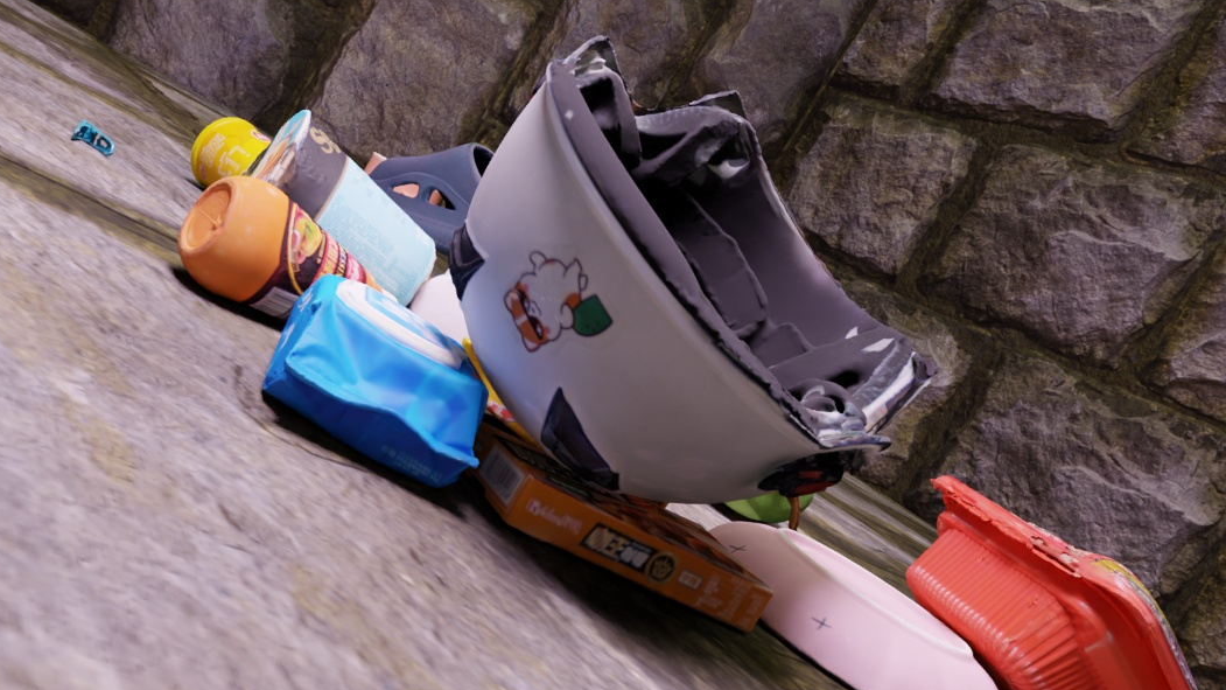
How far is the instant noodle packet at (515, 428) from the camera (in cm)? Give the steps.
Edges: (460, 340), (661, 508)
Physical size ~ 15.9 cm
Size in the image = sqrt((661 - 460)**2 + (508 - 340)**2) = 262 px
Focal length ~ 1070 px
Depth = focal length * physical size / size in the image = 1070 * 15.9 / 262 = 64.9 cm
